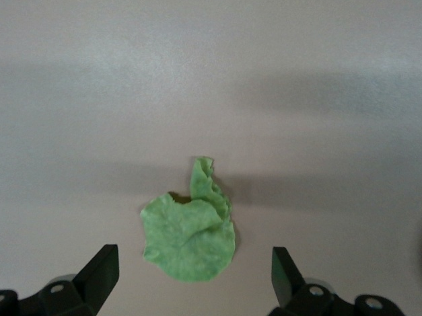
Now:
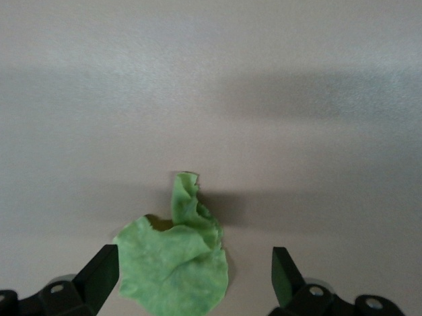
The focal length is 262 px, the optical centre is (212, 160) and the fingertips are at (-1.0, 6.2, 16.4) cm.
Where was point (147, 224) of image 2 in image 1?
[170, 199]
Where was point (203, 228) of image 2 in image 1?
[216, 203]
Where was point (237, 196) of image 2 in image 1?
[244, 177]
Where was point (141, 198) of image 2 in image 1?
[164, 177]
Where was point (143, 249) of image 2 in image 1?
[165, 219]
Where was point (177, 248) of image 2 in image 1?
[194, 218]
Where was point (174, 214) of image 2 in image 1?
[193, 190]
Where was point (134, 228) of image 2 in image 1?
[159, 203]
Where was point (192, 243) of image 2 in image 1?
[207, 214]
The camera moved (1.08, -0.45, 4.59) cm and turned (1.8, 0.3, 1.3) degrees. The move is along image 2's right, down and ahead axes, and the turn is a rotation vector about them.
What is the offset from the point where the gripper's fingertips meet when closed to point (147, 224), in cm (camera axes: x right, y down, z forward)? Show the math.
Same point in image 1: (170, 199)
Lens distortion: small
Corrected for the turn = (170, 199) rotated by (-1.8, -0.3, -1.3) degrees = (169, 208)
Shift in x = 169 - 147 = 22 px
Pixels from centre = 169 - 212 = -43 px
Depth = (focal length * move right - pixels from centre * move ahead) / shift = (262 * 1.08 - (-43) * 4.59) / 22 = (282.96 - (-197.37)) / 22 = 480.33 / 22 = 21.8 cm
Right of the camera = (x - centre x) * depth / focal length = (147 - 212) * 21.8 / 262 = -5.4 cm
Down from the camera = (y - centre y) * depth / focal length = (224 - 160) * 21.8 / 262 = 5.3 cm
From the fingertips = (right, down, depth) - fingertips = (-5.4, 5.3, 21.8) - (-1.0, 6.2, 16.4) = (-4.4, -0.9, 5.4) cm
Between the fingers? no
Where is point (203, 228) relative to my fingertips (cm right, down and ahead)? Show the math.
Same point in image 1: (216, 203)
Lens distortion: small
Corrected for the turn = (216, 203) rotated by (-1.8, -0.3, -1.3) degrees = (216, 211)
Shift in y = 211 - 228 = -17 px
Pixels from centre = 211 - 160 = 51 px
Depth = (focal length * move down - pixels from centre * move ahead) / shift = (262 * (-0.45) - 51 * 4.59) / (-17) = (-117.9 - 234.09) / (-17) = -351.99 / (-17) = 20.7 cm
Right of the camera = (x - centre x) * depth / focal length = (203 - 212) * 20.7 / 262 = -0.7 cm
Down from the camera = (y - centre y) * depth / focal length = (228 - 160) * 20.7 / 262 = 5.4 cm
From the fingertips = (right, down, depth) - fingertips = (-0.7, 5.4, 20.7) - (-1.0, 6.2, 16.4) = (0.3, -0.8, 4.3) cm
Between the fingers? no
